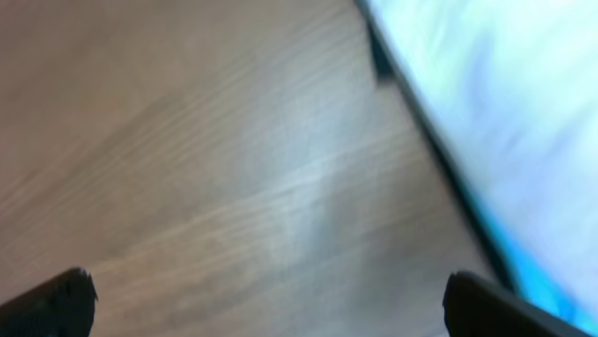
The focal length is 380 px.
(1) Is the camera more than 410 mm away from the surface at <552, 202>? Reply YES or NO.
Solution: NO
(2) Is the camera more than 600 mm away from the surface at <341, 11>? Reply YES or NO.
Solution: NO
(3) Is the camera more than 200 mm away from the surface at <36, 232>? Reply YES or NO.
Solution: YES
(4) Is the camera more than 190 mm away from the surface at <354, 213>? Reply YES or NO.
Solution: YES
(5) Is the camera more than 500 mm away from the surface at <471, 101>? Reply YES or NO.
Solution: NO
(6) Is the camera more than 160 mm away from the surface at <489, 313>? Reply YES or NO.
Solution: NO
